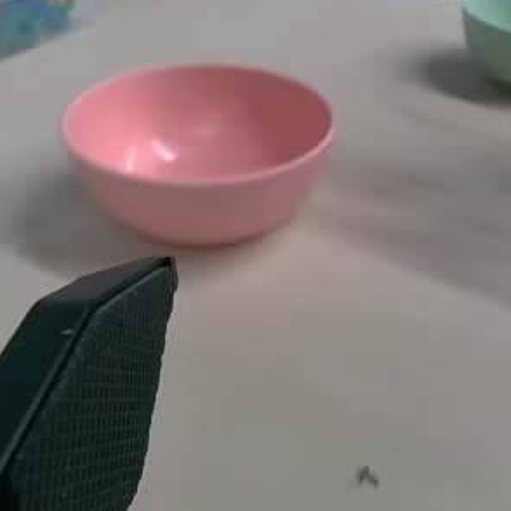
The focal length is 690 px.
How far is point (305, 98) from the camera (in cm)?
36.9
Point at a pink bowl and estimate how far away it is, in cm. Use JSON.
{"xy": [193, 153], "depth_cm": 39.4}
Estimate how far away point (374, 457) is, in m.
0.25
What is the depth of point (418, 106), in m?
0.49
